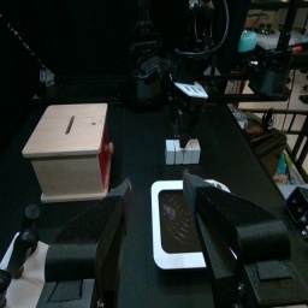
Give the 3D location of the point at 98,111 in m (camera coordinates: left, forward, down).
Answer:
(0.138, 0.462, -0.081)

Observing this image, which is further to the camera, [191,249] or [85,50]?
[85,50]

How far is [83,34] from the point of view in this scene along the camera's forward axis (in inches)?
31.22

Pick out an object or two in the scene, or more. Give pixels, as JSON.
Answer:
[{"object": "roll", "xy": [182, 149]}]

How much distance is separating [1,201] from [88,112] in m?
0.252

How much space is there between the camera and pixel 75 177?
1.338 feet

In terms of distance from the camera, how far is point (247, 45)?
1.007 m

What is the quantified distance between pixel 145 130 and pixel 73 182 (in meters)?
0.273

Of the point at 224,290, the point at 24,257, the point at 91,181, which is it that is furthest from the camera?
the point at 91,181

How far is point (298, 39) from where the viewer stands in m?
1.167

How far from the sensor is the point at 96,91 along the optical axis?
0.781m

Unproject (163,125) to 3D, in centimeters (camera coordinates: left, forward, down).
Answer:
(-2.9, 63.6, -7.5)

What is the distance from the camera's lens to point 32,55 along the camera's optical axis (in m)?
0.755

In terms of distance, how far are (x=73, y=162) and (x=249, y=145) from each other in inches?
19.71

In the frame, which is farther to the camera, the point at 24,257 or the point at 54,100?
the point at 54,100

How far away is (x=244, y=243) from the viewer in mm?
72

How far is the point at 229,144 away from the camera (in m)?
0.584

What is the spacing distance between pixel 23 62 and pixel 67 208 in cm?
52.8
